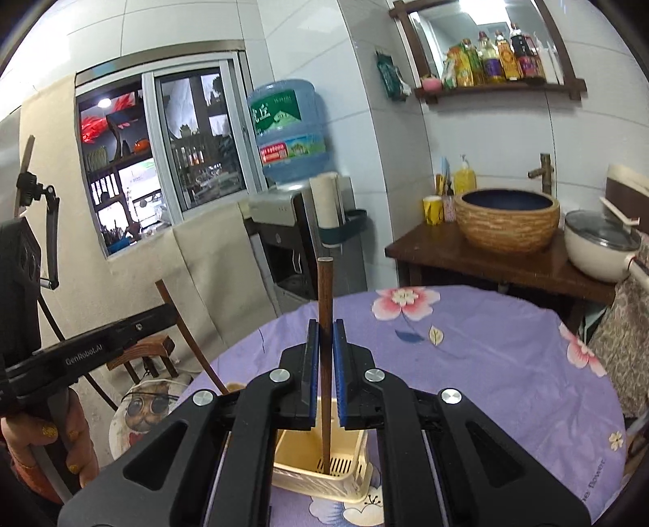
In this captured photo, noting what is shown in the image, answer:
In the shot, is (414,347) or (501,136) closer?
(414,347)

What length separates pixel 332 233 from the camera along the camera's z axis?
0.814 meters

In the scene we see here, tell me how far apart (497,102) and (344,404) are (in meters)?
1.140

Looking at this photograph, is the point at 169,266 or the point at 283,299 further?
the point at 283,299

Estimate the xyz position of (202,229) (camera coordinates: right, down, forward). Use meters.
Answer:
(-0.491, -0.129, 0.916)

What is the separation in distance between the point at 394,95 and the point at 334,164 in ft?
1.233

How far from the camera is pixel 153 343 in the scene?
1.779 ft

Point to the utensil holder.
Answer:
(353, 478)

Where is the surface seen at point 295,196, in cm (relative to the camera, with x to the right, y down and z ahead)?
(-9.3, -20.9, 77.9)

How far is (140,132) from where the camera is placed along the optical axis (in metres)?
0.791

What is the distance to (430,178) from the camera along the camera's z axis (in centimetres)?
103.7

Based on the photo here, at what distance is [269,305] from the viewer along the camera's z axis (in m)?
1.183

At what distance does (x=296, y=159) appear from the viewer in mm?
817

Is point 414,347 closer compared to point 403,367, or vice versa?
point 403,367

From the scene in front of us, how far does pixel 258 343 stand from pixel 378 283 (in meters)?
0.676

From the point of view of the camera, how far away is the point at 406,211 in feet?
3.073

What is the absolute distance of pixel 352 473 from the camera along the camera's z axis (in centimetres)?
12.6

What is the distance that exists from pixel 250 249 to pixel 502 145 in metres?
1.179
